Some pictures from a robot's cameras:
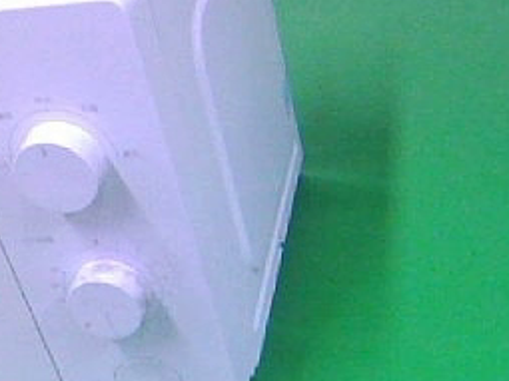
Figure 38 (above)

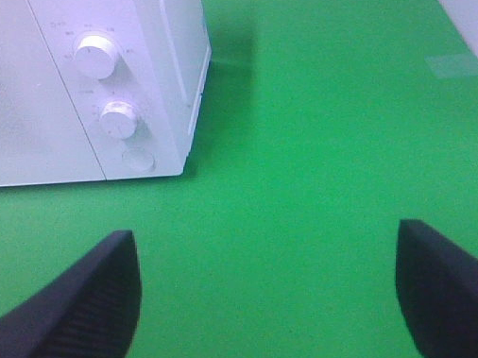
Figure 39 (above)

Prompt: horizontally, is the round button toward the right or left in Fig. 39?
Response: left

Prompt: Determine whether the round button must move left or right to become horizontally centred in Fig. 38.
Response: right

